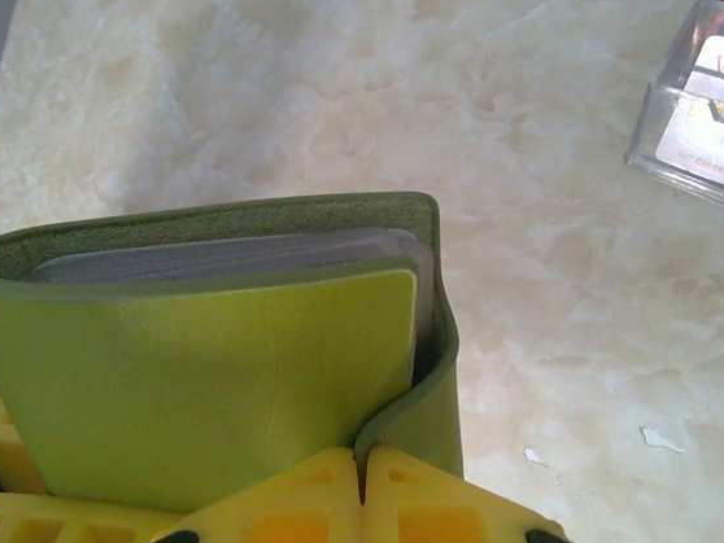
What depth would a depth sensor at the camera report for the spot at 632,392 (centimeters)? 22.3 centimetres
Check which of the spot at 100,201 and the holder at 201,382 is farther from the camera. The spot at 100,201
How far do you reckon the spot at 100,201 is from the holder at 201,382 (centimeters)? 41.2 centimetres
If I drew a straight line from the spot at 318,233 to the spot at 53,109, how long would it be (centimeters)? 52.2 centimetres
